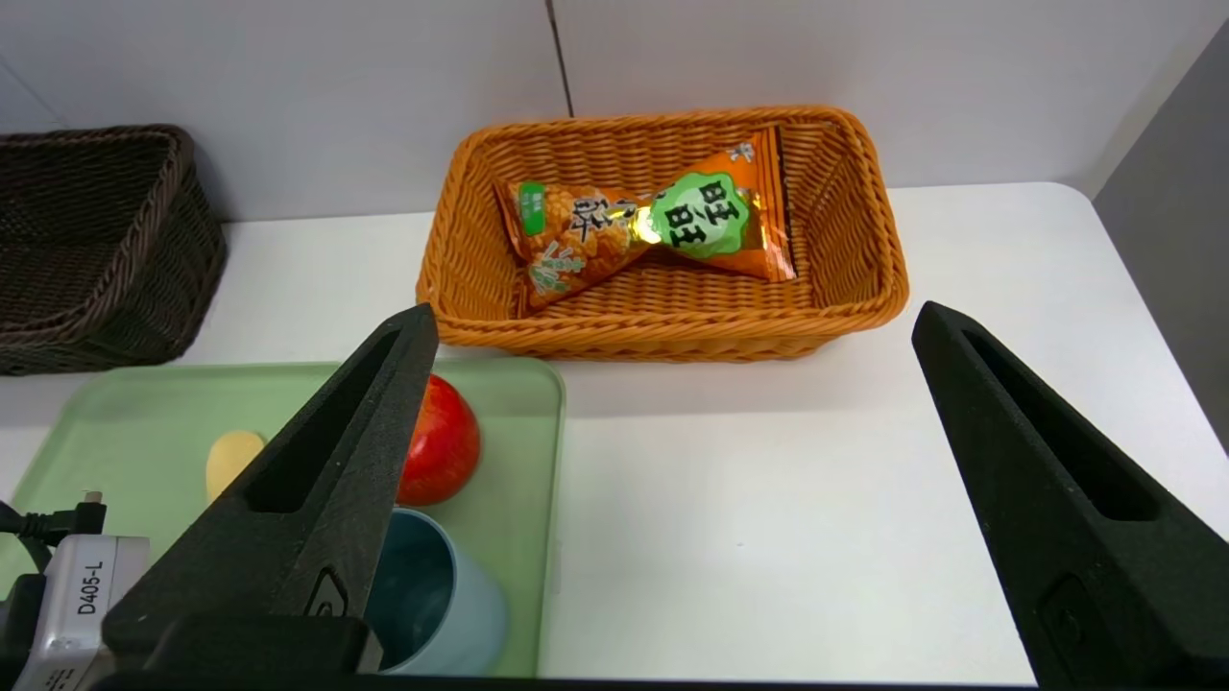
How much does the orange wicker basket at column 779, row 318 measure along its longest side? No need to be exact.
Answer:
29 cm
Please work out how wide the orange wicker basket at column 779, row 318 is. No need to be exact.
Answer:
18 cm
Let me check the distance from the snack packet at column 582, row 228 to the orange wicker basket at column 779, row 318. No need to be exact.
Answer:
15 cm
